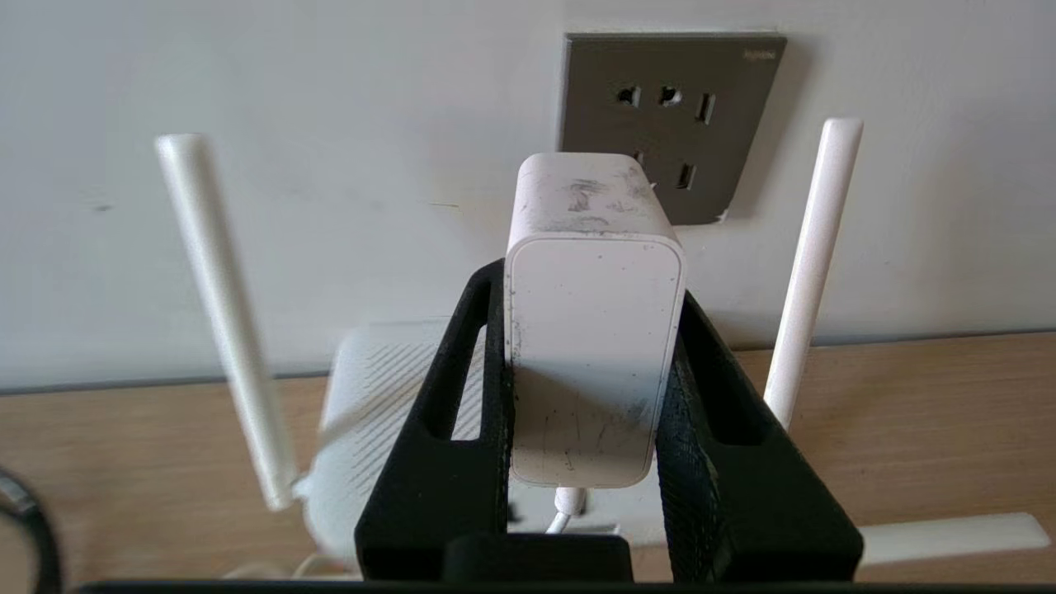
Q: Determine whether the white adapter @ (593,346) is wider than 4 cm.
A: no
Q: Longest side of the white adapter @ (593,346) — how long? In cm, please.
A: approximately 7 cm
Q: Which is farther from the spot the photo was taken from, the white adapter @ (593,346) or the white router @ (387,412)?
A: the white router
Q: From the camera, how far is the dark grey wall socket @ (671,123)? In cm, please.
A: approximately 24 cm
